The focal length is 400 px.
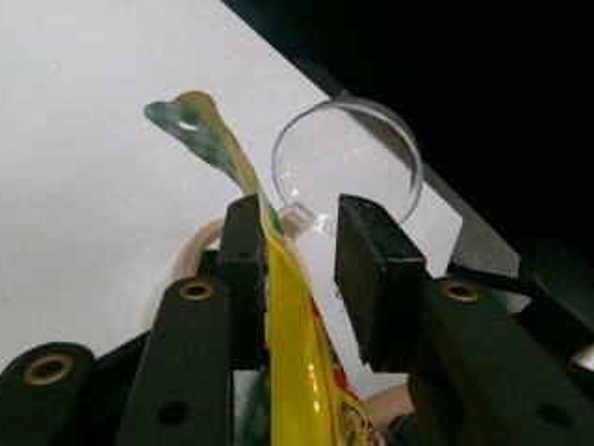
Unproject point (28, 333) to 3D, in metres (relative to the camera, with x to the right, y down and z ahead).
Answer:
(-0.164, 0.068, 0.232)

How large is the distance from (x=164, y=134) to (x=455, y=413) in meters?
0.33

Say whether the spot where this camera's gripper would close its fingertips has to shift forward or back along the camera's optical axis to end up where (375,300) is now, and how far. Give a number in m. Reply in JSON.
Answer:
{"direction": "back", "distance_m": 0.030}

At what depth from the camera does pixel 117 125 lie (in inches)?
12.75

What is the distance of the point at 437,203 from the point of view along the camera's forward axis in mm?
487

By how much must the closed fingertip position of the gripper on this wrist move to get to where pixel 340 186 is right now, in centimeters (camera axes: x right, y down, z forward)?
(2.5, -2.8, 11.8)

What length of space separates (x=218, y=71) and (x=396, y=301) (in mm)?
381

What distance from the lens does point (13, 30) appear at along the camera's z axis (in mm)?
312

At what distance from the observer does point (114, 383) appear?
0.07 meters

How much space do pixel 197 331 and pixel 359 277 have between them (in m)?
0.04

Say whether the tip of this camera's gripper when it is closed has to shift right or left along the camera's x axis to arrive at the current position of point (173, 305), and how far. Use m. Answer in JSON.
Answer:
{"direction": "left", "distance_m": 0.021}

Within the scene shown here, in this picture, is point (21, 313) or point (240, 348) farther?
point (21, 313)

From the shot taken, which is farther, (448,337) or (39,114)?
(39,114)

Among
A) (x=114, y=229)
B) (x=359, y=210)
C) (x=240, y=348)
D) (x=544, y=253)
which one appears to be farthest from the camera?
(x=544, y=253)

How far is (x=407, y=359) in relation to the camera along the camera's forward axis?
0.09m

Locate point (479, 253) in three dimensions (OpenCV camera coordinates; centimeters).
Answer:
(67.6, 11.4, 156.1)

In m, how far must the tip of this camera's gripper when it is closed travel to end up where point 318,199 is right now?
0.12

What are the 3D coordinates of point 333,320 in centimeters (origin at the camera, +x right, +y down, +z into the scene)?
(3.0, 8.3, 34.9)

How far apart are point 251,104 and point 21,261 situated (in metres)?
0.26

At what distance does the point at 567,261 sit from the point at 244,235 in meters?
0.45

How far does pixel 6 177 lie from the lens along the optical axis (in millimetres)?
262

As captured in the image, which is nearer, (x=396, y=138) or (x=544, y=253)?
(x=396, y=138)

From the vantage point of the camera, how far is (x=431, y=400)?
73mm

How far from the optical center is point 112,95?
33.3 centimetres

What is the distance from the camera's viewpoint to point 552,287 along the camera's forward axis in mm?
406

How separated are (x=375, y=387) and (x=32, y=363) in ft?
1.07

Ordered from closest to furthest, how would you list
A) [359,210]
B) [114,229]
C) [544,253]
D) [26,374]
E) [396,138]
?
[26,374], [359,210], [396,138], [114,229], [544,253]
